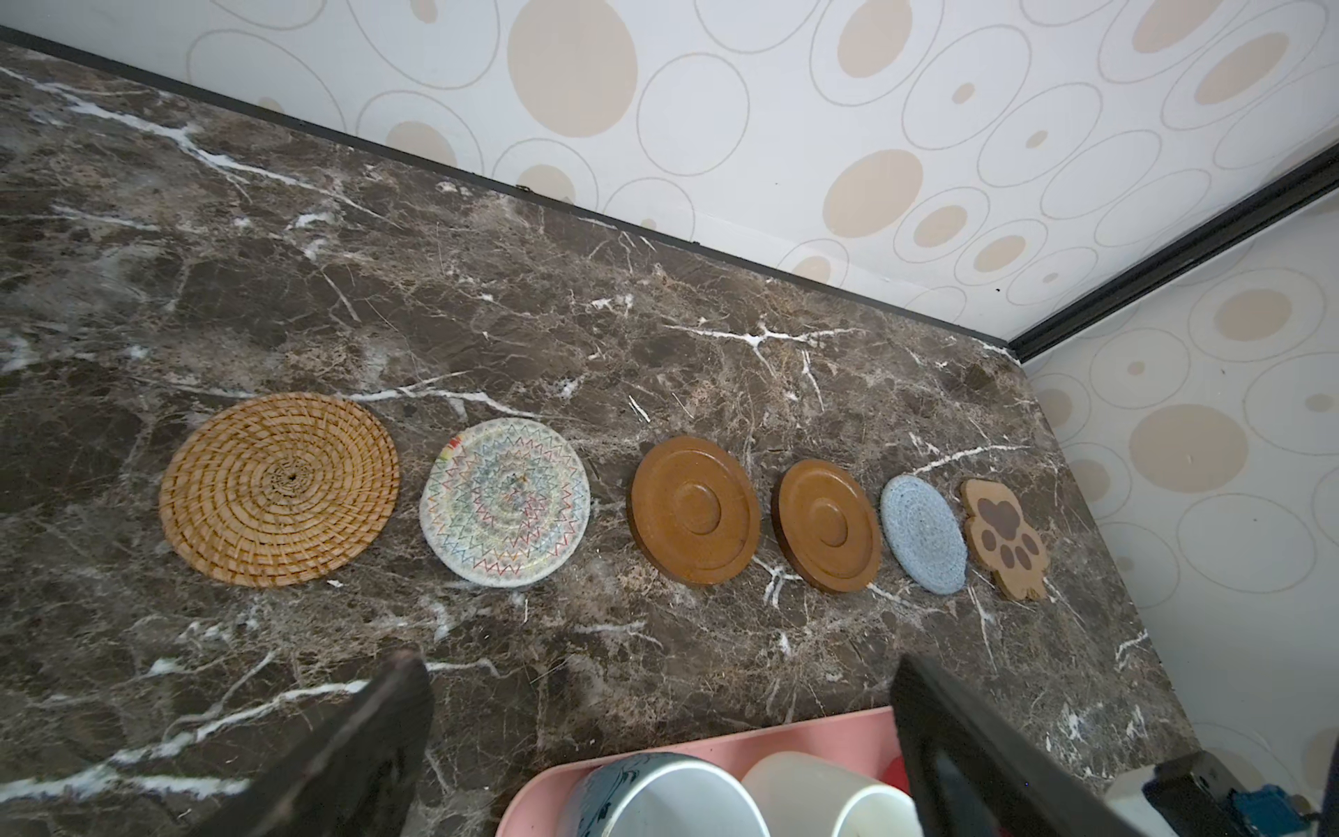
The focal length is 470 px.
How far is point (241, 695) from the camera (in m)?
0.22
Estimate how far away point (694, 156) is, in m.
0.46
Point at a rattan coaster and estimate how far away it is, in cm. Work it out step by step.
Position in the image: (281, 483)
Opposite edges: (279, 394), (279, 585)
Size in the image = 585 - 394 = 191 px
Real size: about 10.4 cm
Depth = focal length * real size / size in the image = 470 * 10.4 / 191 = 25.6 cm
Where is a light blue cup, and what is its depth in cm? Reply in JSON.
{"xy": [681, 794], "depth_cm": 21.2}
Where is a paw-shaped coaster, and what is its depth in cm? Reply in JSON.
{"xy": [1006, 545], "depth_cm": 49.8}
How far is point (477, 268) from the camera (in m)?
0.38
